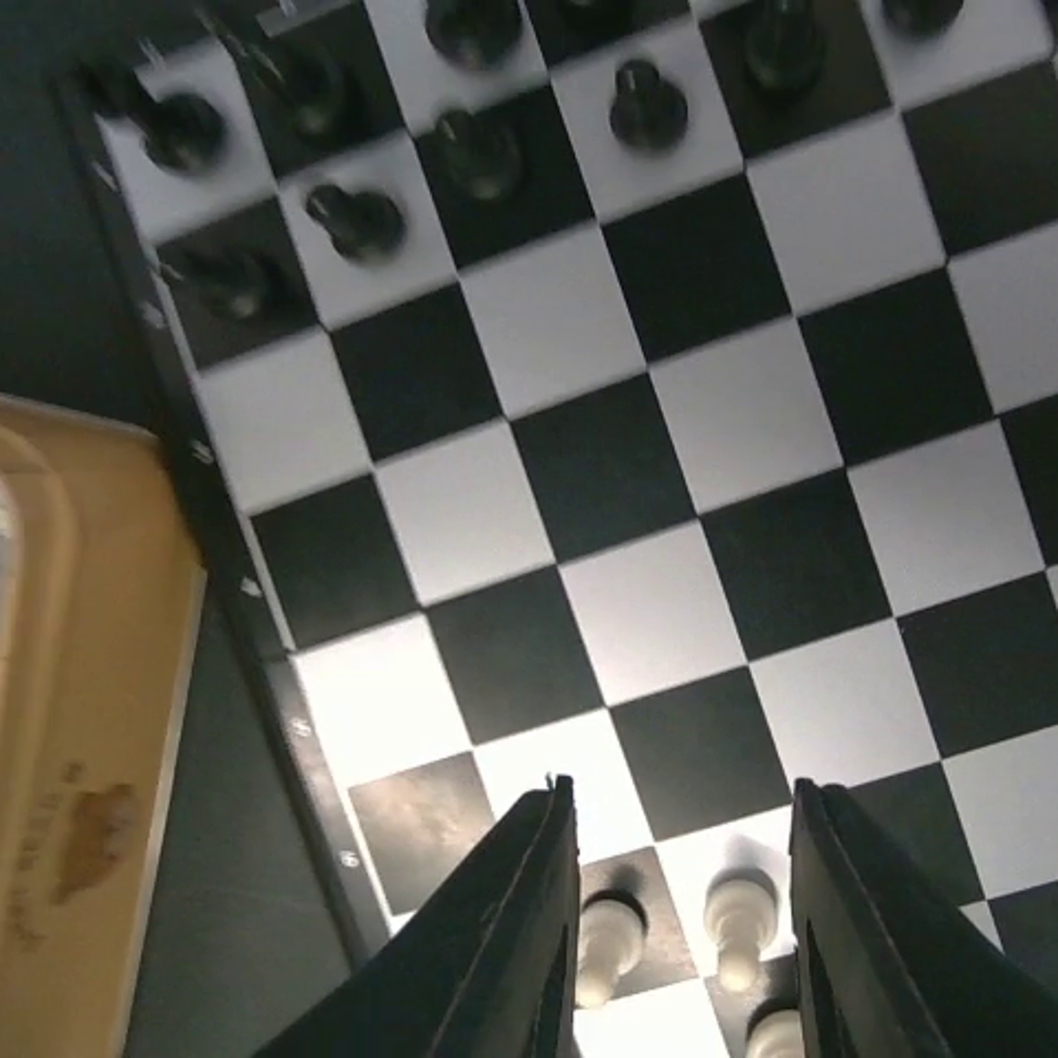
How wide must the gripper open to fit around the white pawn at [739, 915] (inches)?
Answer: 0.6 inches
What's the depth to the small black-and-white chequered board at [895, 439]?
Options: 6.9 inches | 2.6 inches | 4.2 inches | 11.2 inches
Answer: 6.9 inches
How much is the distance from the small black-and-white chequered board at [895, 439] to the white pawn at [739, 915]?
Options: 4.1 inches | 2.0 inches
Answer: 4.1 inches
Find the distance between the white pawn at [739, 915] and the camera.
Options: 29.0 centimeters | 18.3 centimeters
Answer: 18.3 centimeters
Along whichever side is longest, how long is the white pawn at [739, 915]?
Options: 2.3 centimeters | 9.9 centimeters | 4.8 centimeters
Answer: 2.3 centimeters
